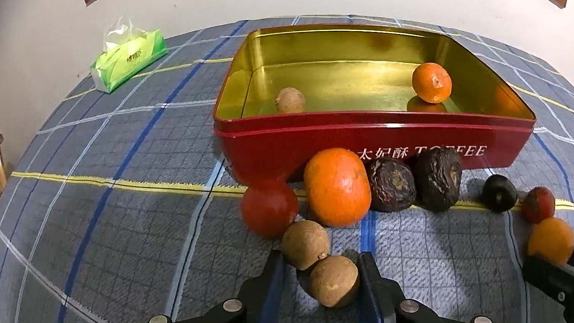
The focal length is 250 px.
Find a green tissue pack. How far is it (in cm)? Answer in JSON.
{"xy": [130, 48], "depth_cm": 27.3}
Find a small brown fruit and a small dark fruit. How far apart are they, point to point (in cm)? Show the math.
Small brown fruit: pixel (306, 241), depth ≈ 11.2 cm
Small dark fruit: pixel (390, 178), depth ≈ 13.5 cm
Gap across the image ≈ 5.4 cm
Depth gap = 13.5 - 11.2 = 2.3 cm
Total distance = √(gap across the image² + depth gap²) = √(5.4² + 2.3²) = 5.9 cm
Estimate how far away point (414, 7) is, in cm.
49.2
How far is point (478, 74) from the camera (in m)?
0.202
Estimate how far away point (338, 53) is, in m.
0.259
